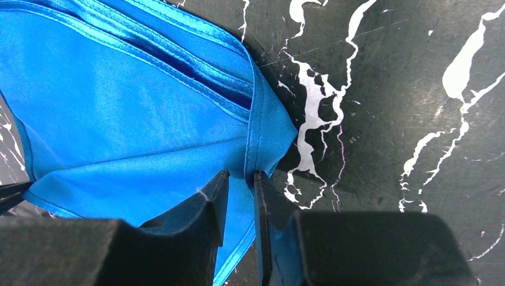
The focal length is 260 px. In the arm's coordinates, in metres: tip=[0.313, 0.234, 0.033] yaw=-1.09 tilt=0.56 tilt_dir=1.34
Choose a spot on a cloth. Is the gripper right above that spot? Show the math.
Cloth: at (142, 101)
Going straight down, the gripper lands at: (239, 175)
Gap right in the picture ≈ -0.078 m
Gap up in the picture ≈ 0.030 m
Picture right, in the arm's axes = (cos(yaw), sin(yaw)) = (cos(-1.09), sin(-1.09)) = (0.462, -0.887)
Picture up, in the arm's axes = (-sin(yaw), cos(yaw)) = (0.887, 0.462)
Move = gap right · picture right + gap up · picture up = -0.078 · (0.462, -0.887) + 0.030 · (0.887, 0.462) = (-0.009, 0.083) m
New position = tip + move = (0.313, 0.234) + (-0.009, 0.083) = (0.304, 0.317) m
Distance to move = √((-0.009)² + 0.083²) = 0.083 m
Lined up (within 0.02 m)? 0.083 ≥ 0.02, so no
